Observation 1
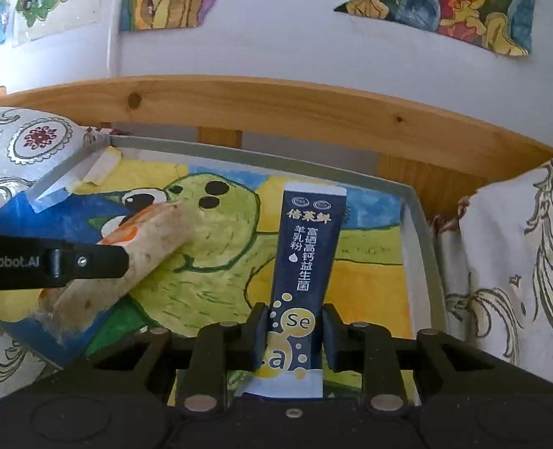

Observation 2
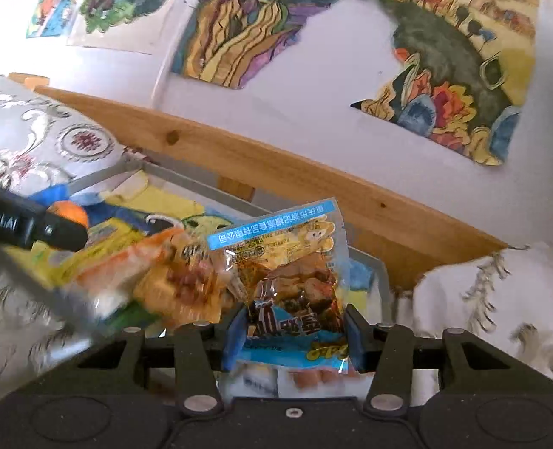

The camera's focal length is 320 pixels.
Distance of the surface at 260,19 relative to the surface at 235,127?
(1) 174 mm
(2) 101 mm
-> 1
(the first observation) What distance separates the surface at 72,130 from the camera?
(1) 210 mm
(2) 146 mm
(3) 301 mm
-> 3
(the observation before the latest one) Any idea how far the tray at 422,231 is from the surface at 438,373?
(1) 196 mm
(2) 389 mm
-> 1
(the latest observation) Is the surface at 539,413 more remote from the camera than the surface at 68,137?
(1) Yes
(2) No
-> 2
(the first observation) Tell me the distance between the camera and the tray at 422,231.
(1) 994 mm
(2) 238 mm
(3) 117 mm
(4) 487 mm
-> 2
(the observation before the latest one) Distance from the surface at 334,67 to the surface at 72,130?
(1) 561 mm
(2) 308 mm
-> 2
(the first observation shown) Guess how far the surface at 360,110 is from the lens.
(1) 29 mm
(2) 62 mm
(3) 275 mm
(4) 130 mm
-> 3
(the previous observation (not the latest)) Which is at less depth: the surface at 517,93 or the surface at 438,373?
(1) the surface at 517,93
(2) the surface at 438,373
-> 2
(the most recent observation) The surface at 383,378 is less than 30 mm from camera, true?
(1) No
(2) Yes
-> 1
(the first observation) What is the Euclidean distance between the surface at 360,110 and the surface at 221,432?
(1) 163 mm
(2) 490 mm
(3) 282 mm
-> 3
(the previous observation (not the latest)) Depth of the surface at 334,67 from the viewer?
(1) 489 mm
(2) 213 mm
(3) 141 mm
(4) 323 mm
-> 4
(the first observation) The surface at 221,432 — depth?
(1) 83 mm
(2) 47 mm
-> 2
